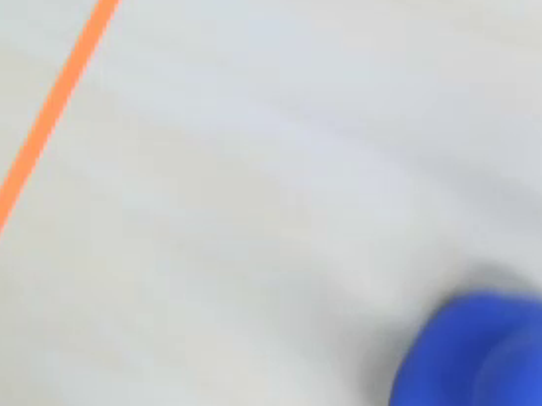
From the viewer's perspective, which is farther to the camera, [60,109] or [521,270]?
[60,109]

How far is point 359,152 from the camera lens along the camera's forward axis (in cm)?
23.4

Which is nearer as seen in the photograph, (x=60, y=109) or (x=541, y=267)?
(x=541, y=267)

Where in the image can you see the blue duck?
[489,393]

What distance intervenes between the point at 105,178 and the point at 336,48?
0.316 feet

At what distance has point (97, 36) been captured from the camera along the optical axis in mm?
282

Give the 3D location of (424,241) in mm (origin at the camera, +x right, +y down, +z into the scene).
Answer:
(49, 12, 215)

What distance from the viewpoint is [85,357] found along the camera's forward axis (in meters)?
0.23

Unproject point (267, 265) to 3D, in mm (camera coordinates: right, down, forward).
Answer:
(-1, 21, 228)

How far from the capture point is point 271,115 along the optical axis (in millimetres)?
250

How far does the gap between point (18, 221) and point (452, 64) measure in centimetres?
16.5

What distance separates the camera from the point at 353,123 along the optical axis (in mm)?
238

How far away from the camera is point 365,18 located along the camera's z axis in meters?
0.25

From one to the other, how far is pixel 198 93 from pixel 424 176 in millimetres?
92

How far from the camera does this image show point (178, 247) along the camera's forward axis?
23.9 cm

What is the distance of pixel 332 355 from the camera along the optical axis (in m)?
0.21

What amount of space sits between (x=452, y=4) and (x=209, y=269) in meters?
0.13
